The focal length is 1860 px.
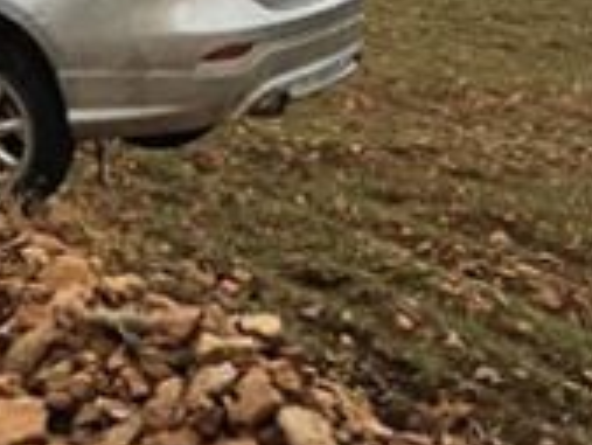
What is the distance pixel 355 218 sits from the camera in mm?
8883

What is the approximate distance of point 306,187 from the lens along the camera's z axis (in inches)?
374

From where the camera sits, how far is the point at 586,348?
7204 mm

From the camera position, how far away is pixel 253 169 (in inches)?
384

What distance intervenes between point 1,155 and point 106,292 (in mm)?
1553

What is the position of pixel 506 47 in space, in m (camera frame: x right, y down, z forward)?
(1.97, -1.68, 18.34)

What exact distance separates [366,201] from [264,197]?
564 millimetres

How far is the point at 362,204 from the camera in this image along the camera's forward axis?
9238 millimetres

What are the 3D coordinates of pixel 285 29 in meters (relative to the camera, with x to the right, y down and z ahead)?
(-0.04, -0.66, 6.45)

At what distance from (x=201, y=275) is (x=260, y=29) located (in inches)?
49.8

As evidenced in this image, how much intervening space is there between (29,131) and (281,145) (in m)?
4.31

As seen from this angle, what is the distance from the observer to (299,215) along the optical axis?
876 centimetres

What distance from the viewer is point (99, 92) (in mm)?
6237

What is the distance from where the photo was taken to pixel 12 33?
6331 millimetres

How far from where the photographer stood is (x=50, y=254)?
5.36 meters

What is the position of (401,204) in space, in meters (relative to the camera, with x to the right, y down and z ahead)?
(0.51, -0.09, 9.40)
